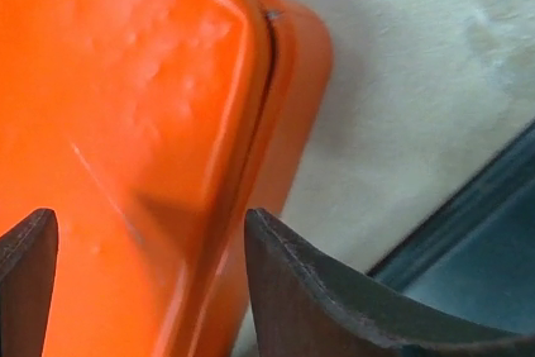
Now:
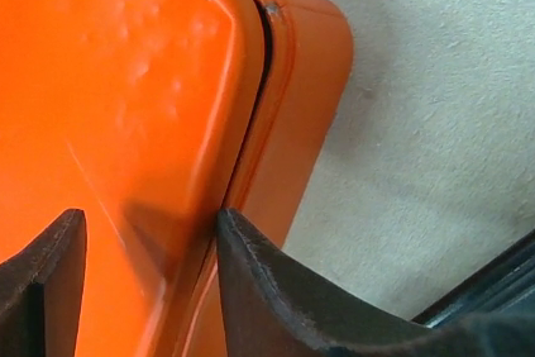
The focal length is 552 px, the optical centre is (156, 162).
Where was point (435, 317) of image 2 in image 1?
[384, 270]
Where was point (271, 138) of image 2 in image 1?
moved
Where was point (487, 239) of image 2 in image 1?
[423, 202]
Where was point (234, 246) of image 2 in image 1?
on the gripper
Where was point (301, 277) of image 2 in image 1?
on the gripper
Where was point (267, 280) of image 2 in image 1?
on the gripper
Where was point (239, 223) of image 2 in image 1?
on the gripper
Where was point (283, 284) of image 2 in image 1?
on the gripper
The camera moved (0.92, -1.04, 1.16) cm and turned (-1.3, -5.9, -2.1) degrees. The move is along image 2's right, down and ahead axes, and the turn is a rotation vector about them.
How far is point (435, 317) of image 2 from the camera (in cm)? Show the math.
In image 1: (384, 270)
Lens distortion: small
With the camera's turn undone = (384, 270) rotated by (1.3, 5.9, 2.1) degrees = (448, 272)
Shift in y = 272 - 317 = -45 px
Pixels from centre = 272 - 162 = 110 px
Depth = (focal length * move down - pixels from centre * move ahead) / shift = (552 * (-1.04) - 110 * 1.16) / (-45) = (-574.08 - 127.6) / (-45) = -701.68 / (-45) = 15.6 cm
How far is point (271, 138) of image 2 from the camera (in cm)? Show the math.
In image 1: it moved, so can't triangulate
Depth ~ 15.3 cm
